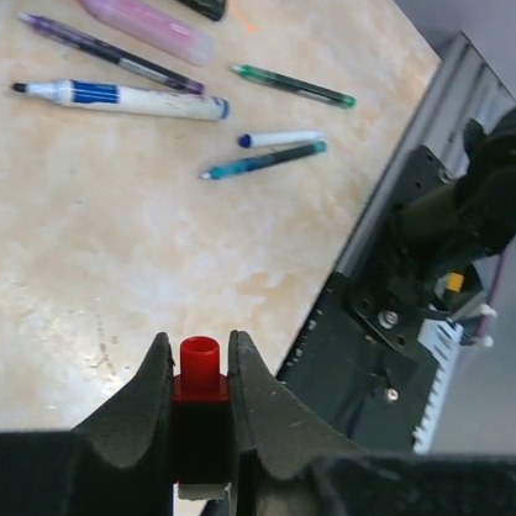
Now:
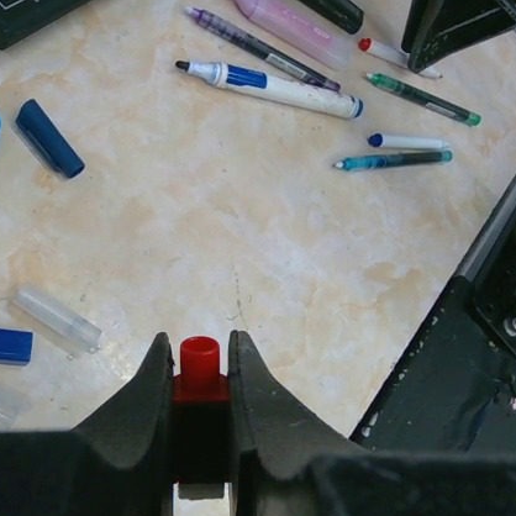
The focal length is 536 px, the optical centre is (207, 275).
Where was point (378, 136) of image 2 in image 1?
[247, 137]
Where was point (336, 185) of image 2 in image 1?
[204, 198]
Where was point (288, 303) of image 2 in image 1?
hidden
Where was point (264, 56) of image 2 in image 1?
[116, 61]
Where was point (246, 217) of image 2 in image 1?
[106, 251]
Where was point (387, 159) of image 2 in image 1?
[256, 162]
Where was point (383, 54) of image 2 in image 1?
[250, 41]
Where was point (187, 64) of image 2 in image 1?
[24, 86]
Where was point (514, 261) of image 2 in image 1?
[389, 249]
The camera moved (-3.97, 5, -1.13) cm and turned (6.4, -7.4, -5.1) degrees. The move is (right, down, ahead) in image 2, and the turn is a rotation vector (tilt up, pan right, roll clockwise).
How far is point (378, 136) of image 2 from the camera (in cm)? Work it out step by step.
Match in image 1: (247, 137)
Lens distortion: small
With the camera's turn undone = (247, 137) rotated by (-6.4, 7.4, 5.1) degrees = (326, 204)
Disparity in y = 204 - 136 = 68 px
Pixels from centre = 204 - 275 = -71 px
Depth = (focal length × move down - pixels from centre × move ahead) / disparity = (536 × 5 - (-71) × (-1.13)) / 68 = (2680 - 80.23) / 68 = 2599.77 / 68 = 38.2 cm
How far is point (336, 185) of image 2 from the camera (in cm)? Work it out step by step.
Match in image 1: (204, 198)
Lens distortion: small
With the camera's turn undone = (204, 198) rotated by (-6.4, 7.4, 5.1) degrees = (277, 261)
Disparity in y = 261 - 185 = 76 px
Pixels from centre = 261 - 275 = -14 px
Depth = (focal length × move down - pixels from centre × move ahead) / disparity = (536 × 5 - (-14) × (-1.13)) / 76 = (2680 - 15.82) / 76 = 2664.18 / 76 = 35.1 cm
